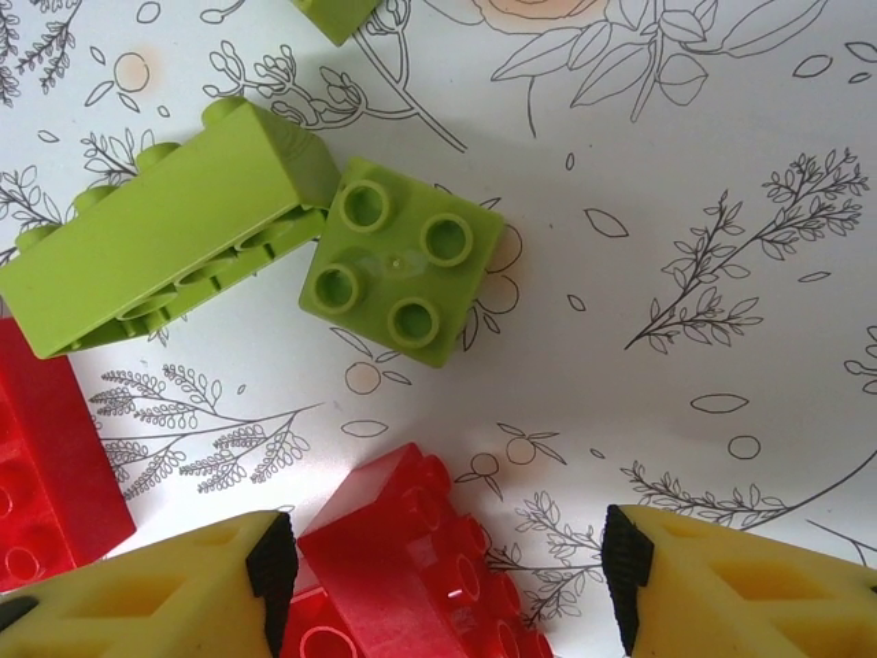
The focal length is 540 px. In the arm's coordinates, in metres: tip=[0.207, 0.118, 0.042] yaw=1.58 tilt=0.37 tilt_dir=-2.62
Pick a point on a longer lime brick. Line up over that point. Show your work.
Longer lime brick: at (214, 206)
Spot straight below the gripper: (473, 464)
Gap right in the picture ≈ -0.040 m
Gap up in the picture ≈ 0.057 m
Picture right, in the arm's axes = (cos(yaw), sin(yaw)) = (cos(1.58), sin(1.58)) = (-0.009, 1.000)
Picture up, in the arm's axes = (-sin(yaw), cos(yaw)) = (-1.000, -0.009)
Move = gap right · picture right + gap up · picture up = -0.040 · (-0.009, 1.000) + 0.057 · (-1.000, -0.009) = (-0.057, -0.041) m
Target = tip + move = (0.207, 0.118) + (-0.057, -0.041) = (0.150, 0.077) m
Length of the move = √((-0.057)² + (-0.041)²) = 0.070 m
Lined up to begin with (within 0.02 m)? 0.070 ≥ 0.02, so no
